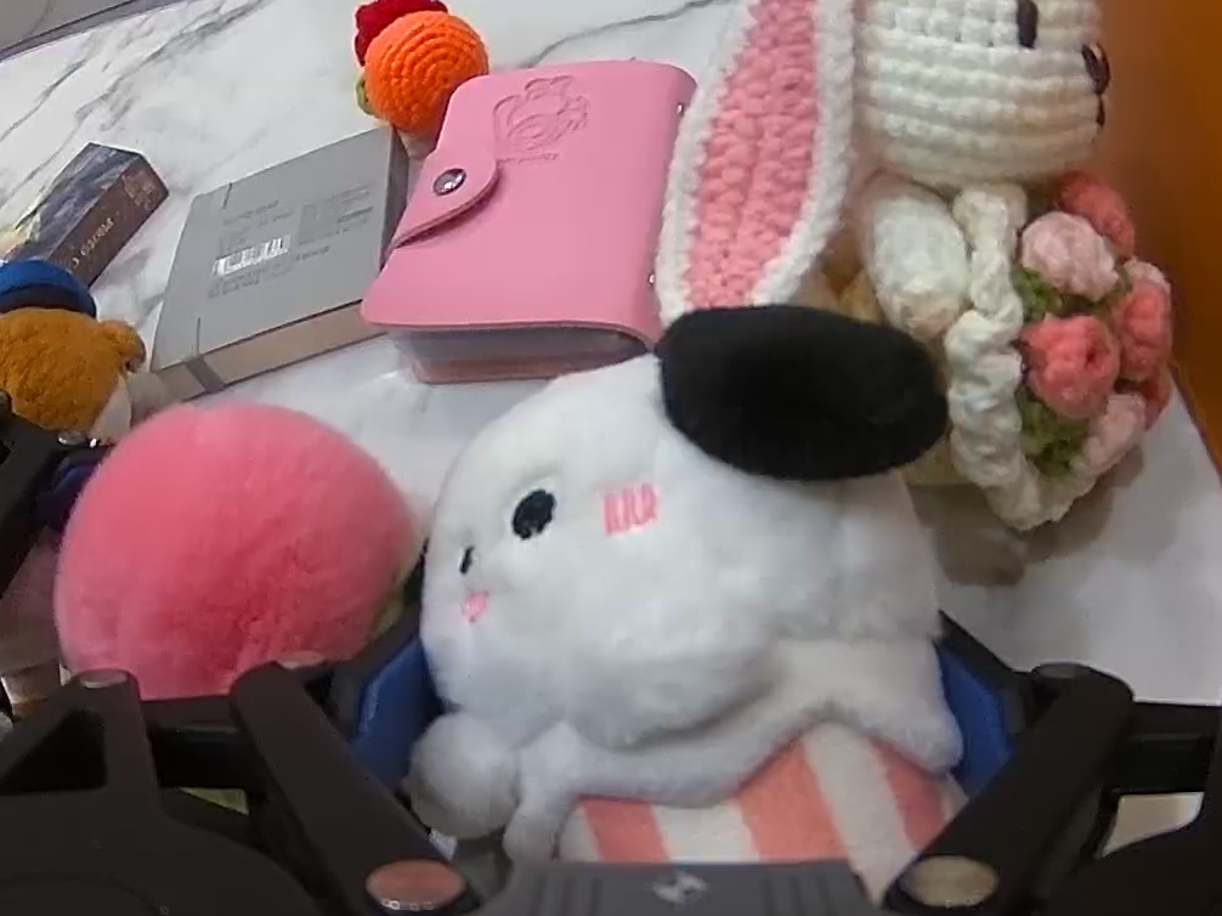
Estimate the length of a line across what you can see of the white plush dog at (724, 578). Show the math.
Real size ≈ 6.5 cm
Edges: (422, 596), (939, 566)
Apparent size = √((939 − 422)² + (596 − 566)²) = 518 px
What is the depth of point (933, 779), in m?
0.10
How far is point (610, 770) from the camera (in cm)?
9.2
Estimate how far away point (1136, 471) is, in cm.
18.0
